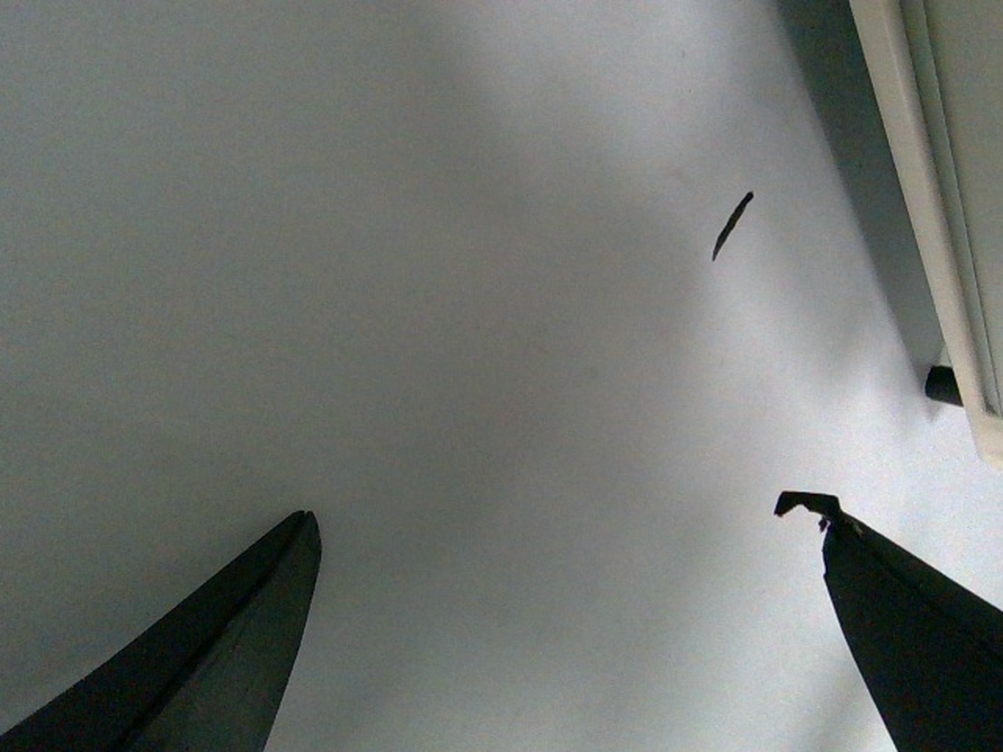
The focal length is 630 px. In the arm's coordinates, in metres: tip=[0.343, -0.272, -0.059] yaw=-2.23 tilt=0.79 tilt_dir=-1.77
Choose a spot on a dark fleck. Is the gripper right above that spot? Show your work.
Dark fleck: at (732, 224)
Where the gripper would land: (458, 475)
Gap right in the picture ≈ 0.089 m
Gap up in the picture ≈ 0.051 m
Picture right, in the arm's axes = (cos(yaw), sin(yaw)) = (cos(-2.23), sin(-2.23)) = (-0.612, -0.790)
Picture up, in the arm's axes = (-sin(yaw), cos(yaw)) = (0.790, -0.612)
Move = gap right · picture right + gap up · picture up = 0.089 · (-0.612, -0.790) + 0.051 · (0.790, -0.612) = (-0.014, -0.102) m
Target = tip + move = (0.343, -0.272) + (-0.014, -0.102) = (0.329, -0.374) m
Distance to move = √((-0.014)² + (-0.102)²) = 0.103 m
Lined up (within 0.02 m)? 0.103 ≥ 0.02, so no
